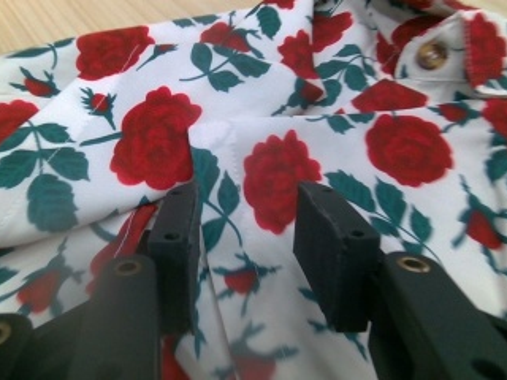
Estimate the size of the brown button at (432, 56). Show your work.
Actual size ≈ 1.2 cm
Edge pixels: (432, 41), (432, 68)
Apparent size = 68 − 41 = 27 px
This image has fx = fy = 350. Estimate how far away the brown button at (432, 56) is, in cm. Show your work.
Distance = focal length × actual size ÷ apparent size = 350 × 1.2 ÷ 27 = 15.6 cm
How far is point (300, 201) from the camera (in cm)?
9.1
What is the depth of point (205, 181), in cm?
11.8
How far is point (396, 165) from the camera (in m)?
0.132
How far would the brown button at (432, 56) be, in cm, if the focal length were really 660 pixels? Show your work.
Distance = focal length × actual size ÷ apparent size = 660 × 1.2 ÷ 27 = 29.3 cm
